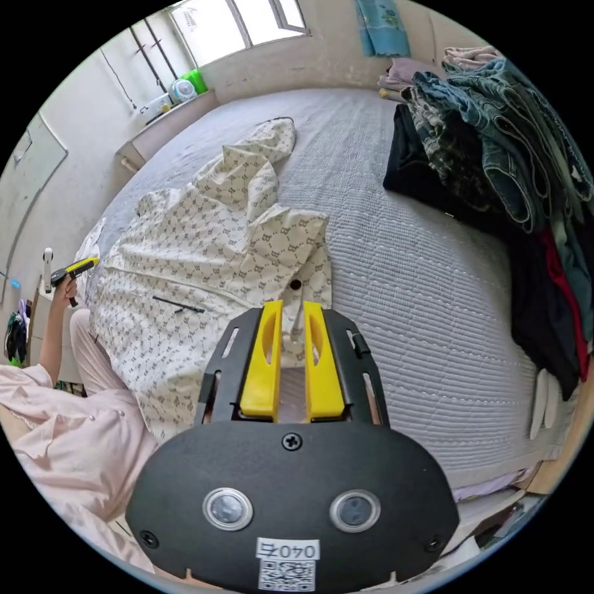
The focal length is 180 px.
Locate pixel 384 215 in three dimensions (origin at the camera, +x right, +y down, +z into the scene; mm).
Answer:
(164, -153, 295)

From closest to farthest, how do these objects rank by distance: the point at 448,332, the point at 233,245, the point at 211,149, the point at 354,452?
the point at 354,452, the point at 448,332, the point at 233,245, the point at 211,149

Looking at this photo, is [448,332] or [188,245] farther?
[188,245]

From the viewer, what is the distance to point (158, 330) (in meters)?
0.28

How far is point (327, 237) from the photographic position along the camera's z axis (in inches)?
11.61

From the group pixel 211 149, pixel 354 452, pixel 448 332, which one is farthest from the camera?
pixel 211 149

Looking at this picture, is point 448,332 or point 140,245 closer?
point 448,332

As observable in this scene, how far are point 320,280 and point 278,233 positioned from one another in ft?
0.30

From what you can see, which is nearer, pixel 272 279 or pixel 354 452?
pixel 354 452

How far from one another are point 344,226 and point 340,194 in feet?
0.31

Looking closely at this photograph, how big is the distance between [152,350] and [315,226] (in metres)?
0.36

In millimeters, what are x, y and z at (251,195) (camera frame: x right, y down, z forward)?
(-81, -180, 287)

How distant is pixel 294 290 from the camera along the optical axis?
0.26 metres

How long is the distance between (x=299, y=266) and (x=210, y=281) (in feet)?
0.49

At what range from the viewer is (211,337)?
249mm

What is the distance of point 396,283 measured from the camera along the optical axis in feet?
0.81

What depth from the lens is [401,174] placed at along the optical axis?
0.882 ft

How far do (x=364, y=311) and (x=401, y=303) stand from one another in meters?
0.06

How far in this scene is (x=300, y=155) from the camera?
41.6 centimetres

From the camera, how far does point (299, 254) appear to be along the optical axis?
9.92 inches

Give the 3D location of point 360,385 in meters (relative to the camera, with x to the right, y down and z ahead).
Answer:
(0.026, 0.036, 0.066)

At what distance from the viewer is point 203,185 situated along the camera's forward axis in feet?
1.09

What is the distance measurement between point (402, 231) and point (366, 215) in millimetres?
73
